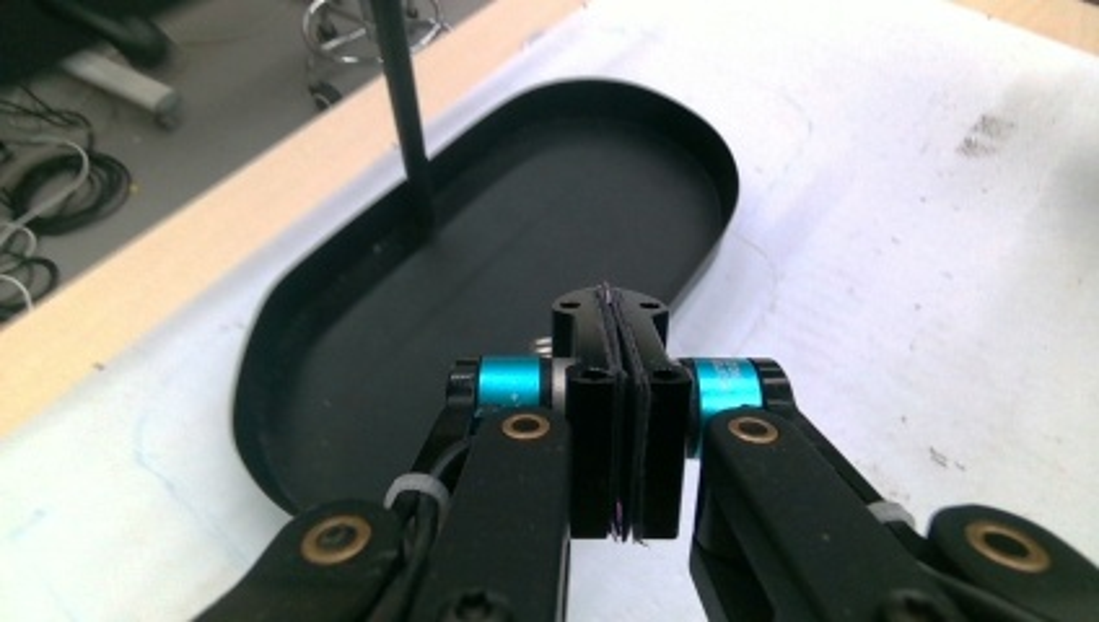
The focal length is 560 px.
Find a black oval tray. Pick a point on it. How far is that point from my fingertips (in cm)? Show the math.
Where the fingertips would meet: at (597, 348), depth ≈ 11.4 cm
Black oval tray: at (584, 182), depth ≈ 34.3 cm
Ahead = object depth - fingertip depth = 34.3 - 11.4 = 22.9 cm
Right of the fingertips ≈ 1.1 cm
Down from the fingertips ≈ -8.6 cm
Straight-line distance = √(ahead² + right² + down²) = √(22.9² + 1.1² + (-8.6)²) = 24.5 cm
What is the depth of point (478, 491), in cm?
6.1
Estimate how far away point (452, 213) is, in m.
0.327
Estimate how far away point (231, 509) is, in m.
0.241
